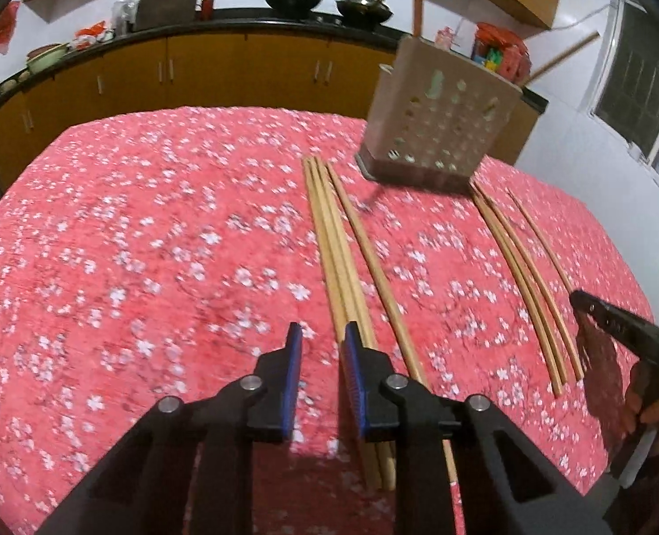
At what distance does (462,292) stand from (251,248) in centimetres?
15.1

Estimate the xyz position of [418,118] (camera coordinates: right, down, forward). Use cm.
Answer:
(7.8, -12.9, 20.3)

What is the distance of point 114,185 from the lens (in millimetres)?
183

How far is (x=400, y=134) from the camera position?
0.216 meters

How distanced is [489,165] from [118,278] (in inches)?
20.06

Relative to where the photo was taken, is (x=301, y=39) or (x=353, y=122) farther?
(x=301, y=39)

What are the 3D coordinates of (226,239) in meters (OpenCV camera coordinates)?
(-0.067, -0.018, 0.170)

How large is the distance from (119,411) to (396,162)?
0.282m

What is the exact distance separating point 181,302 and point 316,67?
4.341ft

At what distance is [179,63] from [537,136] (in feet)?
7.432

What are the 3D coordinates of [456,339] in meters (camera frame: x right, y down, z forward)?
(0.081, 0.046, 0.156)

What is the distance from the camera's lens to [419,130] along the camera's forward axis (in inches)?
8.43

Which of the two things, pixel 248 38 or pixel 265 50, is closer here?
pixel 248 38

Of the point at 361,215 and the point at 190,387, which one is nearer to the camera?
the point at 190,387

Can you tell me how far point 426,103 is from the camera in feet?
0.626

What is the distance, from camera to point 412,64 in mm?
160

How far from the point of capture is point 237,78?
3.295 ft

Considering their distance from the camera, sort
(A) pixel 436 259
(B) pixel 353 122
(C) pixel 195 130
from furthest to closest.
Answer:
(B) pixel 353 122
(C) pixel 195 130
(A) pixel 436 259

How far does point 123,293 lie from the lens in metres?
0.128

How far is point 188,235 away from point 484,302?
218 mm

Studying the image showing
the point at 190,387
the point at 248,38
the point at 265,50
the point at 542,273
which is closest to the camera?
the point at 190,387

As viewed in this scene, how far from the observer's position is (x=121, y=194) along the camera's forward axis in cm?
17.7

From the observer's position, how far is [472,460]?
0.163 ft
